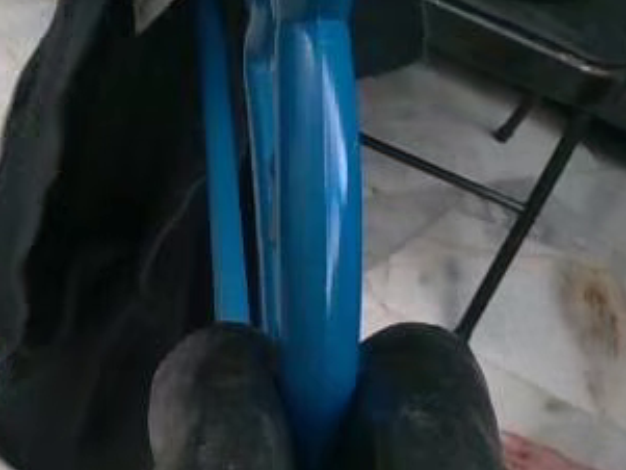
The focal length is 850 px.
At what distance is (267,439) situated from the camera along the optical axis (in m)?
0.07

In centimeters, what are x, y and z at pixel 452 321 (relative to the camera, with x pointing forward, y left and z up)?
(104.7, -17.0, -10.8)

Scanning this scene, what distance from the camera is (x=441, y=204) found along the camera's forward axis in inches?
46.22

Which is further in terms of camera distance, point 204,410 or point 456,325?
point 456,325

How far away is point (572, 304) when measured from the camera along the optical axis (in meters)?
1.14

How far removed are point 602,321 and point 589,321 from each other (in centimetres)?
2.0

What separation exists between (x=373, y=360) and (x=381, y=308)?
3.103 ft

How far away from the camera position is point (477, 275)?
1.11m

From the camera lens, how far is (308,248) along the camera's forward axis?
80 mm

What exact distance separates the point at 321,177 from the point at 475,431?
0.089 ft

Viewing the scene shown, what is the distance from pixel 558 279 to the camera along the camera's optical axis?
3.800 feet

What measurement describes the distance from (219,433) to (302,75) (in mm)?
34

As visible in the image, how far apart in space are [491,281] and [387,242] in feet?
0.55

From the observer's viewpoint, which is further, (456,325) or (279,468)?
(456,325)

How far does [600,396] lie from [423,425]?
1.05m

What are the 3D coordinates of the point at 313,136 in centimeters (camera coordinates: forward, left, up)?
(8.0, 0.0, 0.9)

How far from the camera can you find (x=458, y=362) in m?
0.08

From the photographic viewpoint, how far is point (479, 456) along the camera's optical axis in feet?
0.23

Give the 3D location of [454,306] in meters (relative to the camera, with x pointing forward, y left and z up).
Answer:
(1.066, -0.175, -0.091)

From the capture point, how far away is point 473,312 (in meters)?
1.00
